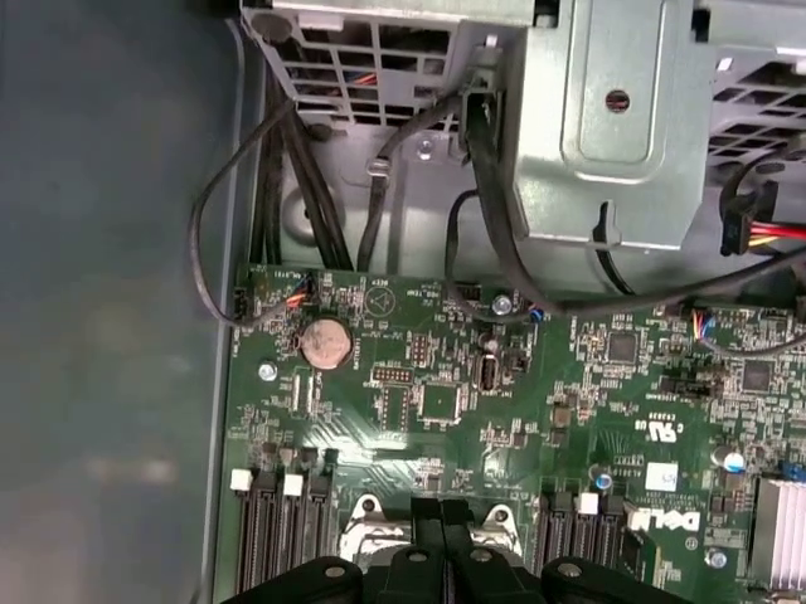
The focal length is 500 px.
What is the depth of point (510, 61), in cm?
13.5
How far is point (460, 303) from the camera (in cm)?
20.2
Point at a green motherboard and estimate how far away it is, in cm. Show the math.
Location: (373, 390)
Edge pixels: (226, 432), (778, 469)
Size in pixels = sqrt((778 - 226)**2 + (469 - 432)**2) = 553 px
True size ~ 23.4 cm
Depth = focal length * true size / size in pixels = 500 * 23.4 / 553 = 21.2 cm
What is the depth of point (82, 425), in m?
0.116
